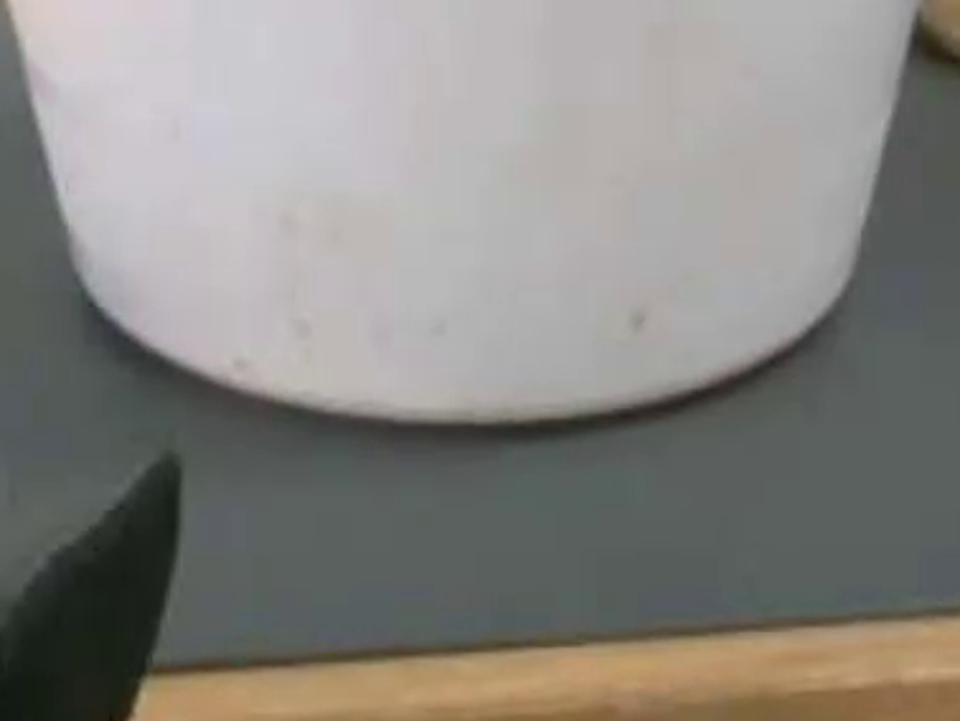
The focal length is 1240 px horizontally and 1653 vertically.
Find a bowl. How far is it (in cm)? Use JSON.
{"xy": [453, 24], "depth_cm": 19.3}
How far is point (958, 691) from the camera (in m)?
0.20
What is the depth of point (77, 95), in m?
0.23
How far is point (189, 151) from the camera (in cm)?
21.4
